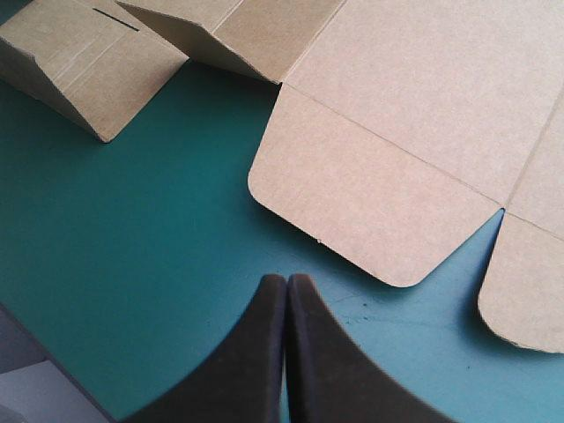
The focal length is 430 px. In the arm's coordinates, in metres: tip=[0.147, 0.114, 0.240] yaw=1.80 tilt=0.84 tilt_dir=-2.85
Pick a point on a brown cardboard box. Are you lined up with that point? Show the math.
Brown cardboard box: pixel (83, 56)
Where the gripper would land if it went straight down: (299, 365)
Offset right in the image ≈ -0.185 m
Offset up in the image ≈ 0.244 m
Image right, in the arm's axes = (cos(yaw), sin(yaw)) = (cos(1.80), sin(1.80)) = (-0.227, 0.974)
Image up, in the arm's axes = (-sin(yaw), cos(yaw)) = (-0.974, -0.227)
Move = offset right × image right + offset up × image up = -0.185 × (-0.227, 0.974) + 0.244 × (-0.974, -0.227) = (-0.196, -0.236) m
Target = tip + move = (0.147, 0.114) + (-0.196, -0.236) = (-0.049, -0.122) m
Length of the move = √((-0.196)² + (-0.236)²) = 0.307 m
Lined up (within 0.02 m)? 0.307 ≥ 0.02, so no
